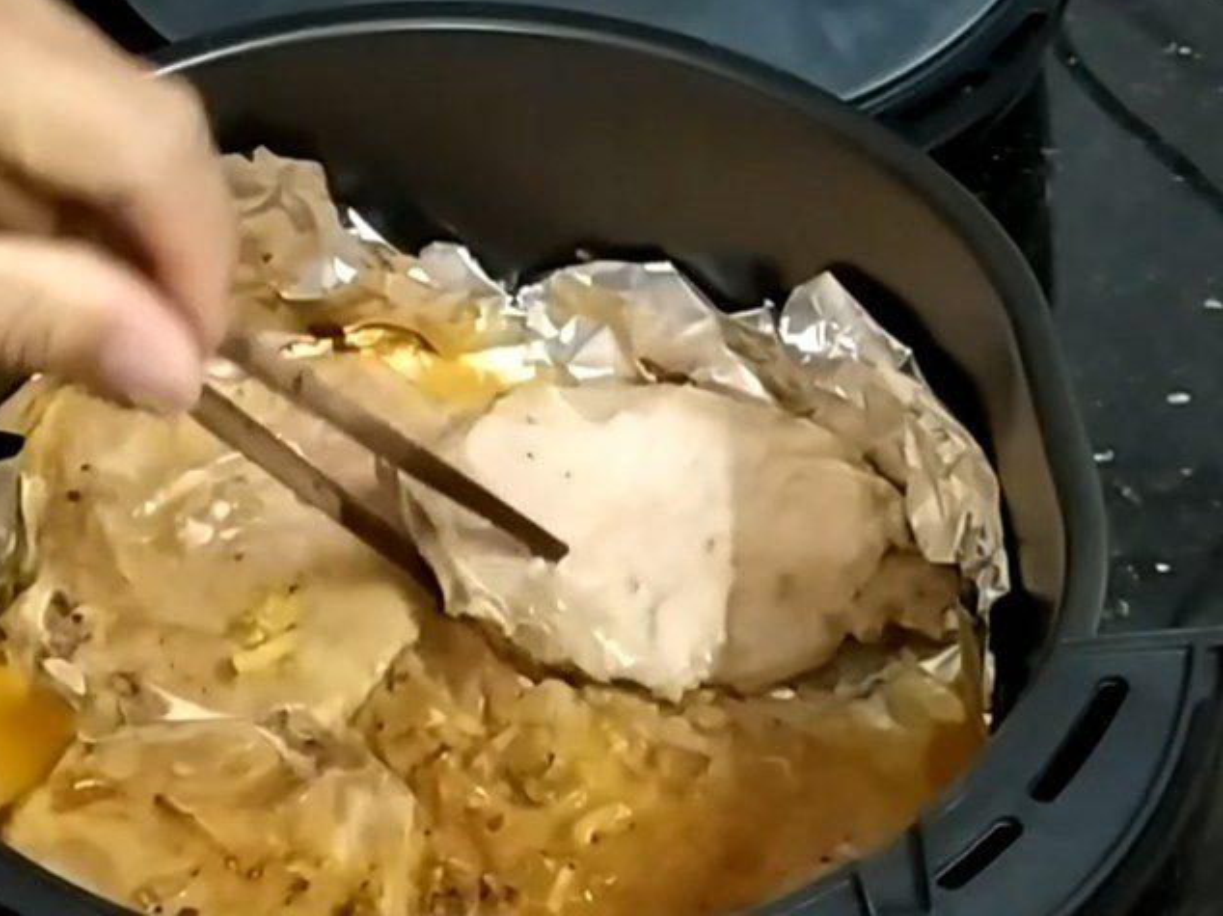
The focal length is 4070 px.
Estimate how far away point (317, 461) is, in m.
0.866
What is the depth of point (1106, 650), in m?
0.701
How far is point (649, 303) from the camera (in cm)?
88.8
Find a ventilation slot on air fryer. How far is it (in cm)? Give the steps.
Pixel: (1081, 741)
Opposite edges: (1038, 803), (1121, 681)
Size in pixels = √((1121 - 1038)² + (803 - 681)²) = 148 px
True size ≈ 2.5 cm
Depth = focal length · true size / size in pixels = 4070 · 2.5 / 148 = 68.8 cm
